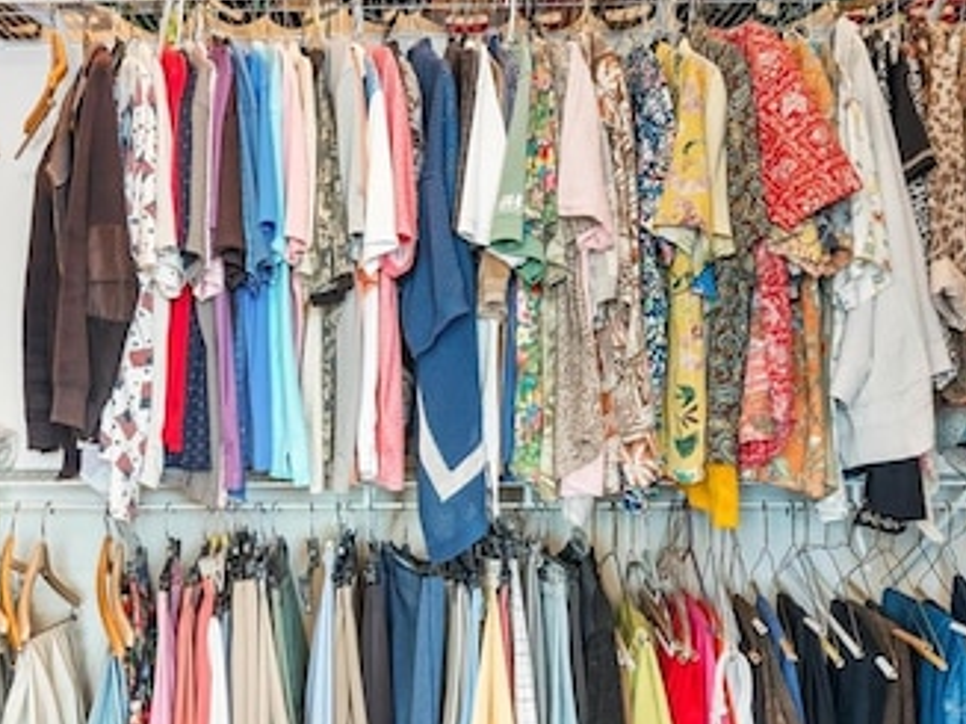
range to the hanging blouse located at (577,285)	70.1 inches
